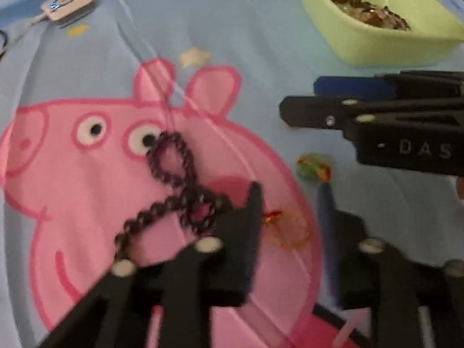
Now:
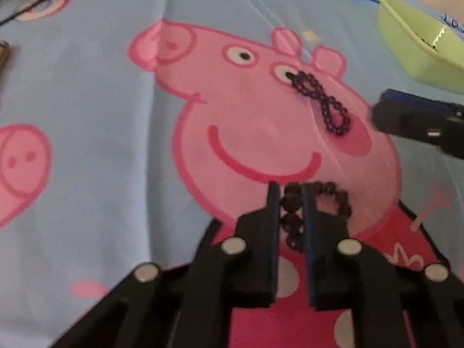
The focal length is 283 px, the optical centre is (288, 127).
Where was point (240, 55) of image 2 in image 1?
[92, 130]
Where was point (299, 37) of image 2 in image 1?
[174, 66]
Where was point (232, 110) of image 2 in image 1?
[76, 224]
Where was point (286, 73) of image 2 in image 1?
[144, 139]
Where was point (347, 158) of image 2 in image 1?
hidden
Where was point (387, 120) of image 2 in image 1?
moved
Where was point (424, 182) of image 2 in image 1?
hidden
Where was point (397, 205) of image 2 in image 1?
[311, 314]
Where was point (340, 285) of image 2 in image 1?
on the gripper
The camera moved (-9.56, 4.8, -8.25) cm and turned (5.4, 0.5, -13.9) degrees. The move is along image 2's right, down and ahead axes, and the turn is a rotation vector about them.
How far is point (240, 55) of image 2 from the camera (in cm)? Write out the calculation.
In image 1: (92, 130)
Lens distortion: too large to triangulate
Depth by eye ≈ 24.5 cm
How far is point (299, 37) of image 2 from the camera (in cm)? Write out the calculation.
In image 1: (174, 66)
Lens distortion: too large to triangulate
Depth by eye ≈ 30.0 cm
